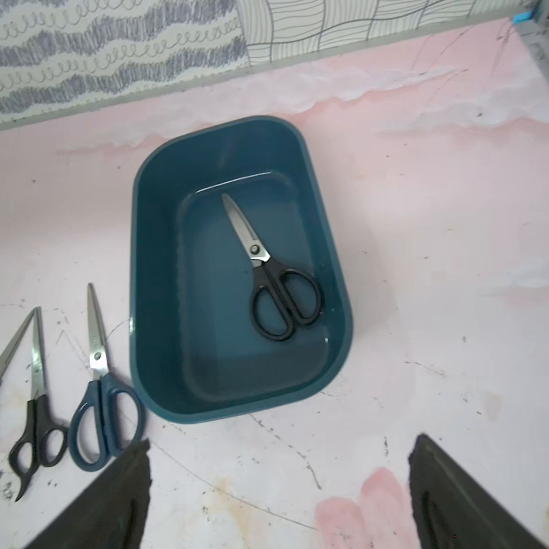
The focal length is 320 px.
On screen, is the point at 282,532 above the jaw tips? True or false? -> false
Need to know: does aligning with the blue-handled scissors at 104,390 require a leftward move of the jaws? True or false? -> true
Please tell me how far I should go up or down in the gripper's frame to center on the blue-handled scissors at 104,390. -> 126 millimeters down
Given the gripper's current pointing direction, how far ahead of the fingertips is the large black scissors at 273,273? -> 207 millimeters
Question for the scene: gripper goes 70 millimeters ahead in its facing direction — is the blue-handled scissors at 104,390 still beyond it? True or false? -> true
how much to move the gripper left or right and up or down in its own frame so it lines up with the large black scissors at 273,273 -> 6 millimeters left and 43 millimeters down
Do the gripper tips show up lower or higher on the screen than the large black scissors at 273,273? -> lower
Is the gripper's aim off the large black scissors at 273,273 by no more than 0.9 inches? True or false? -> false
